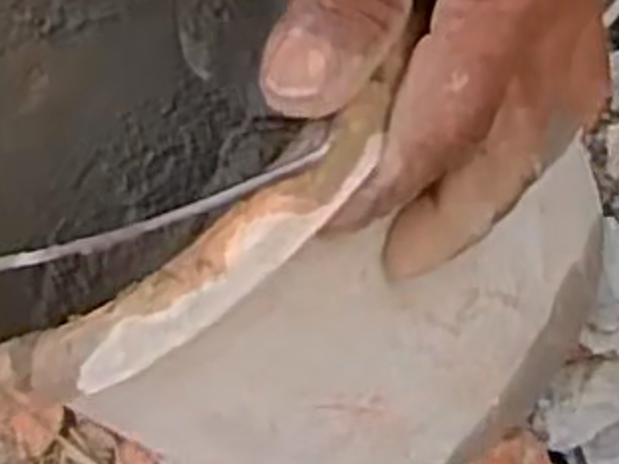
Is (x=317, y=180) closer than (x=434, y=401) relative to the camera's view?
Yes

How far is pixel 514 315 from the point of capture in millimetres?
384

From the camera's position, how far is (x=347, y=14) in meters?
0.267

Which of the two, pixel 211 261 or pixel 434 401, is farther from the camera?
pixel 434 401

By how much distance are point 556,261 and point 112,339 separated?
177mm

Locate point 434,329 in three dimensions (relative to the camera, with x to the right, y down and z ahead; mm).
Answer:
(38, 30, 358)

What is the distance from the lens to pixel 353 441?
1.239 feet

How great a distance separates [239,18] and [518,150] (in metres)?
0.204

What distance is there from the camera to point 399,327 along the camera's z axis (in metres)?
0.348

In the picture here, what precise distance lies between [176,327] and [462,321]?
120 millimetres

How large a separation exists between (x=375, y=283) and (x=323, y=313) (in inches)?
0.65

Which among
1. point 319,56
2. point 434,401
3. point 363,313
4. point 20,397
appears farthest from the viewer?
point 434,401

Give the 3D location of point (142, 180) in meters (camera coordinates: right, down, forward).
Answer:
(-0.076, -0.024, 0.534)

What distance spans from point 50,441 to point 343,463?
0.197 m

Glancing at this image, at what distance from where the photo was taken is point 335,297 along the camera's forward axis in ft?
1.071

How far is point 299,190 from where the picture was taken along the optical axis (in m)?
0.271

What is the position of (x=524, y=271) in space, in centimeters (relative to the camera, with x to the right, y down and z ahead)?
(6.8, 1.3, 38.3)

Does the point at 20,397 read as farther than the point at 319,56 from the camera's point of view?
Yes

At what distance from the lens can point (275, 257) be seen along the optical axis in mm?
273

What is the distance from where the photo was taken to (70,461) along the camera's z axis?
1.736 ft

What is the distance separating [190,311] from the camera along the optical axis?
0.275m

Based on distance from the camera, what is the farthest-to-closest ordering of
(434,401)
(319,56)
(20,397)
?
(434,401), (20,397), (319,56)

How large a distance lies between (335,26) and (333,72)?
0.010m
